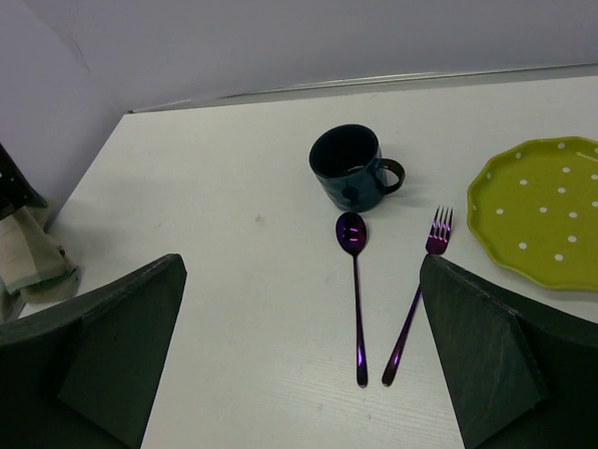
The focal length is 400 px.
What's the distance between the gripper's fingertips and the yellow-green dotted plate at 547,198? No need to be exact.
About 40cm
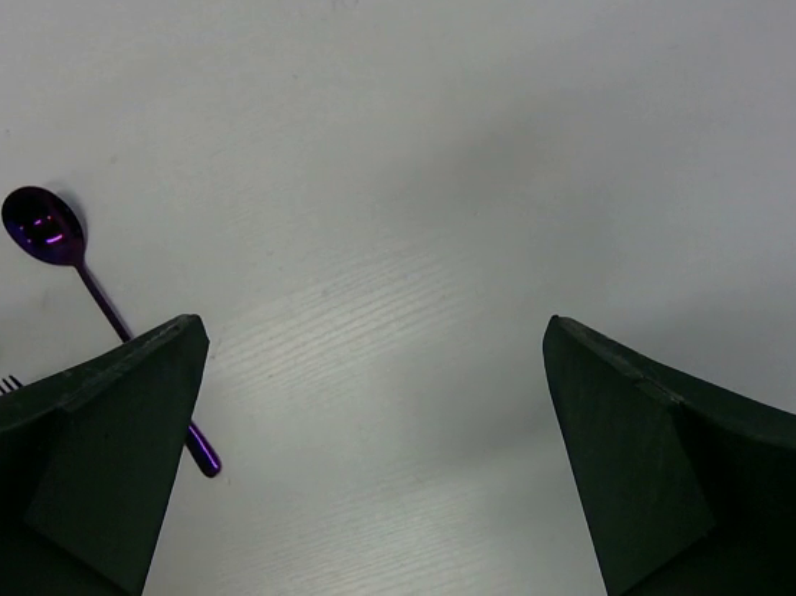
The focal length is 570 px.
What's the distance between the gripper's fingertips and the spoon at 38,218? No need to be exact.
About 27cm
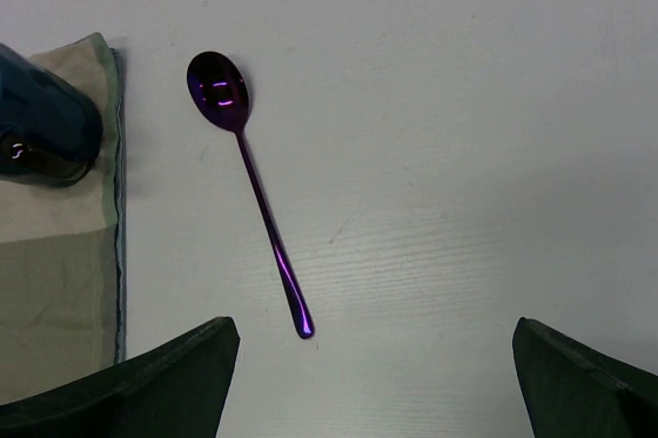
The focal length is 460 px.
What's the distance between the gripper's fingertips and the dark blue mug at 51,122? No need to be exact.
About 29cm
